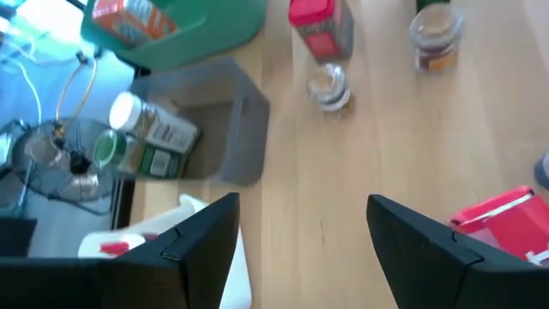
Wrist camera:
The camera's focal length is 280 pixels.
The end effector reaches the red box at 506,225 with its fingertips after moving 9 cm to the right, 2 cm down and 1 cm forward.
